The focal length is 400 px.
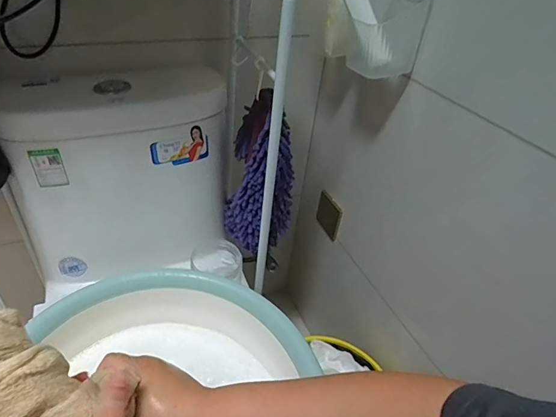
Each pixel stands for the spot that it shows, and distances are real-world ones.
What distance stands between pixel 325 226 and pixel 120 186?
1.644ft

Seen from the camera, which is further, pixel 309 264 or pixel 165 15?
pixel 309 264

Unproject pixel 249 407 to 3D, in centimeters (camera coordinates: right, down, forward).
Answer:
(-2.5, 17.1, 34.2)

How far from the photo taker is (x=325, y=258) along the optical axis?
103.7cm

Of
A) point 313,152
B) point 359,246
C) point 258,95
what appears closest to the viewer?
point 258,95

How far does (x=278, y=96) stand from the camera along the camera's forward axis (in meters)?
0.569

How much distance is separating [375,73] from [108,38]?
59.9cm

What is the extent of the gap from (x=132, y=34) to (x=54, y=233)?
0.457 m

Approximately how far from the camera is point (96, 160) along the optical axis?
2.138 ft

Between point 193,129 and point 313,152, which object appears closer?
point 193,129

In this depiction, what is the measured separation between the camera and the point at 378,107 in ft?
2.472

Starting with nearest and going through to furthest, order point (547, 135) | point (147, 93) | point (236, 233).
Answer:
point (547, 135), point (147, 93), point (236, 233)

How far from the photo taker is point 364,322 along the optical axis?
37.05 inches

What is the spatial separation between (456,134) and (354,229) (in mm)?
333

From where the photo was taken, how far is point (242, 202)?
0.725m

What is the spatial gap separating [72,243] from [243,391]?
513 millimetres

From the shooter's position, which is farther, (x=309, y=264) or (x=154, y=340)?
(x=309, y=264)

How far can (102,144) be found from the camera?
63.7 centimetres

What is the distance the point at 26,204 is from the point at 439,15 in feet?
2.289

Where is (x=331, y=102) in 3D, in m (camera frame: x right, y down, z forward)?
(0.116, -0.230, 0.881)

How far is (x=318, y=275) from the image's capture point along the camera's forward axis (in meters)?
1.098

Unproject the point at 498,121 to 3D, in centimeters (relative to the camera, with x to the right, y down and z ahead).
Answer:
(27.8, -11.1, 53.4)

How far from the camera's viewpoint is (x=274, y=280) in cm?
124.9
